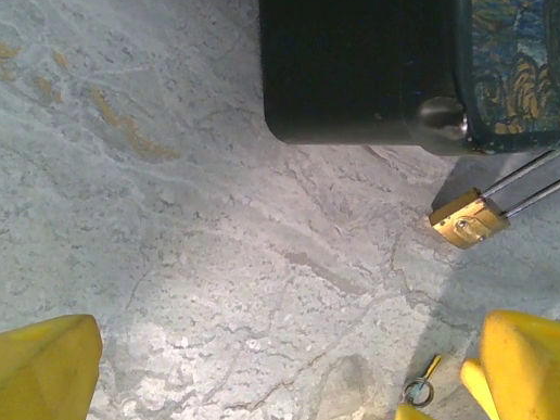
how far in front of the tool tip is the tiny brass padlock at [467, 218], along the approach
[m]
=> 0.097 m
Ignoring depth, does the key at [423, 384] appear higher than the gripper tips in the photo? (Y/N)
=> N
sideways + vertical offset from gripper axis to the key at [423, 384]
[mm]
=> 70 mm right and 116 mm down
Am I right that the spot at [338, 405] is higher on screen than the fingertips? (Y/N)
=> N
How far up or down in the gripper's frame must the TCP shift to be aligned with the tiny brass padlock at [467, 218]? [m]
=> 0.028 m down
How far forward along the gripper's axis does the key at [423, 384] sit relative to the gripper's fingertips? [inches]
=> 3.2 in
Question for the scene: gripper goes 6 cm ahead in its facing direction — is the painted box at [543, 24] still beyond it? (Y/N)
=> N
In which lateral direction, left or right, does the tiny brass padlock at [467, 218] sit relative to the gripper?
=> right
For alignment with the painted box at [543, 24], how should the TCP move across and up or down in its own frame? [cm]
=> 5.9 cm right and 6.1 cm up
